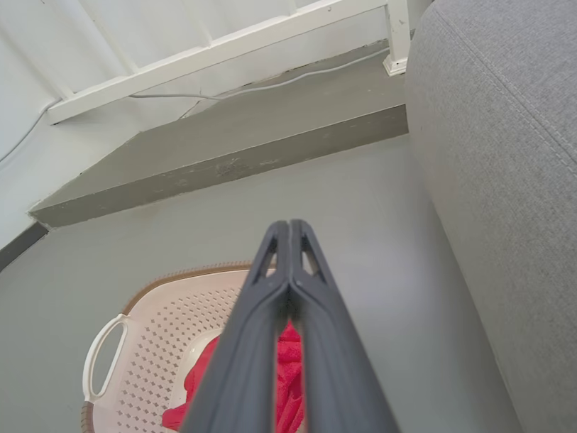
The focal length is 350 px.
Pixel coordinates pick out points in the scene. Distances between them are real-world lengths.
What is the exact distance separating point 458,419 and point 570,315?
253 millimetres

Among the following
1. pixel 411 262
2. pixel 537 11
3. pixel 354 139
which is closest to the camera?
pixel 537 11

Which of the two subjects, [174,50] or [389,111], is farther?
[174,50]

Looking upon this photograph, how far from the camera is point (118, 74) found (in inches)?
34.53

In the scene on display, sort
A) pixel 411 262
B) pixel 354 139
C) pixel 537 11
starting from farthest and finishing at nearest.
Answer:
pixel 354 139 > pixel 411 262 > pixel 537 11

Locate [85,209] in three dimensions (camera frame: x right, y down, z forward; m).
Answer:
(-0.520, -0.017, 0.872)

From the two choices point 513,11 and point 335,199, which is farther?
point 335,199

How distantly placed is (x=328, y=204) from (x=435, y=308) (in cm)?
26.5

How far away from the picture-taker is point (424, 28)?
389mm

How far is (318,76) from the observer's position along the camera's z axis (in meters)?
0.865

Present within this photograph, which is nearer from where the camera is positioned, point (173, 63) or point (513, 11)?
point (513, 11)

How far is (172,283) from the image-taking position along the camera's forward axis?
48.3cm

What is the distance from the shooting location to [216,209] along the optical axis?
2.480 feet

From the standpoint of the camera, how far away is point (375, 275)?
53.1 cm

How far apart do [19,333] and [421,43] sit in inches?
35.14

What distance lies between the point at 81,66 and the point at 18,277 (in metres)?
0.546

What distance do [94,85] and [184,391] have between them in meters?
0.762

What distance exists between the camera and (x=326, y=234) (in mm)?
610

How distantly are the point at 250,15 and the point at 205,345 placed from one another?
80.1cm

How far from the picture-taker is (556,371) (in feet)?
0.684

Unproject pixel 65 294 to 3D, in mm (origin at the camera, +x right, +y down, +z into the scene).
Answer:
(-478, 169, 732)

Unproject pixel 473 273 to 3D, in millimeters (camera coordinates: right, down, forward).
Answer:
(170, 52, 327)

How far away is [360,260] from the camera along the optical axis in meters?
0.554
